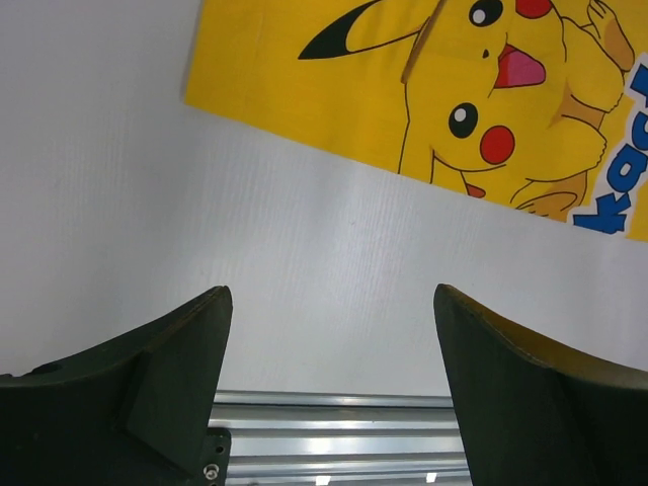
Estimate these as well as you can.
From the lens, pixel 350,337 is about 37.0 cm away.
Between pixel 402,226 and pixel 500,321, the lens is nearest to pixel 500,321.
Straight-line distance, pixel 500,321 to pixel 543,200: 33.2 cm.
Between pixel 543,200 and pixel 461,389, the lens is nearest to pixel 461,389.
Of the two, pixel 494,376 and pixel 325,16, the one nearest the camera is pixel 494,376.
As the crow flies, pixel 461,389 to pixel 494,376 is 2.9 cm.
distance from pixel 350,337 to pixel 325,16 is roughly 26.9 cm
